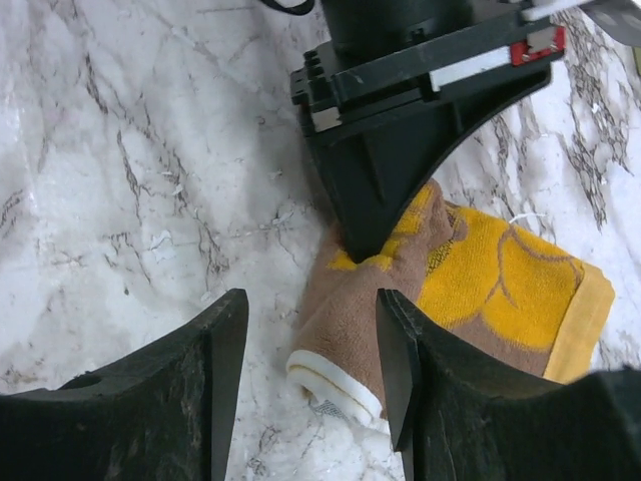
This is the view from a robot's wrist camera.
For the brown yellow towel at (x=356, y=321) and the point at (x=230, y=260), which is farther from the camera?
the point at (x=230, y=260)
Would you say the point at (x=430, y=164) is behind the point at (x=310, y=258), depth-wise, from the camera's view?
no
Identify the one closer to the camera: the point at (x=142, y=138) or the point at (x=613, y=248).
the point at (x=142, y=138)
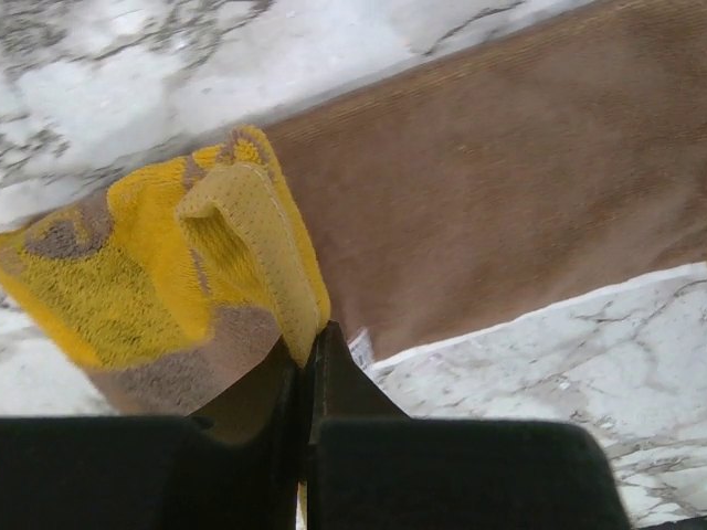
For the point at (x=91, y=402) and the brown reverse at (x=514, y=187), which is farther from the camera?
the point at (x=91, y=402)
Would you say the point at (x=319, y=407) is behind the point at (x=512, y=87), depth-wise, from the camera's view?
no
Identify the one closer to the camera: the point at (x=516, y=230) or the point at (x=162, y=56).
the point at (x=162, y=56)
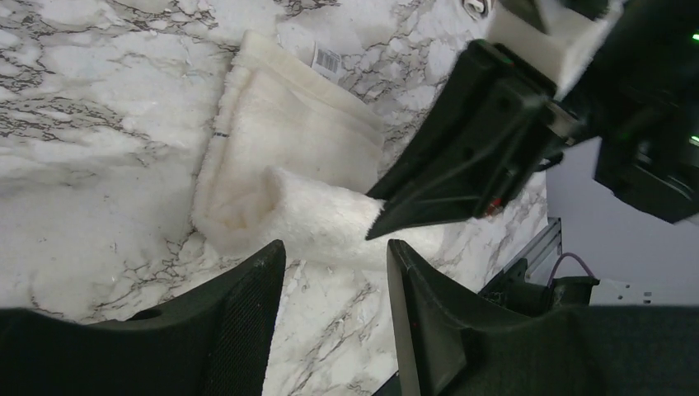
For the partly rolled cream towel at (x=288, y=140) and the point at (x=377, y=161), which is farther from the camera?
the point at (x=377, y=161)
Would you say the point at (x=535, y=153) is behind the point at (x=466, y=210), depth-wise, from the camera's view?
no
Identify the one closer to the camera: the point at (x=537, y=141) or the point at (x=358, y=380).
the point at (x=537, y=141)
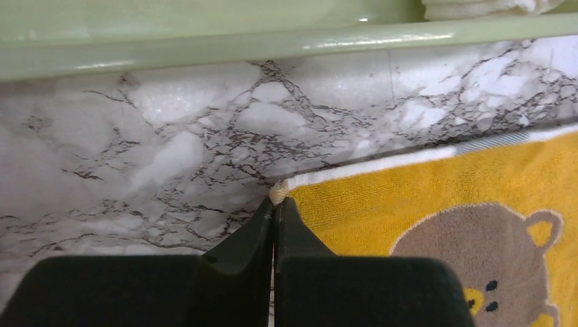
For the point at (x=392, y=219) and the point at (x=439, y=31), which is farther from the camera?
the point at (x=392, y=219)
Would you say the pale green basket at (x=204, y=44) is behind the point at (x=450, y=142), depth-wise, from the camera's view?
no
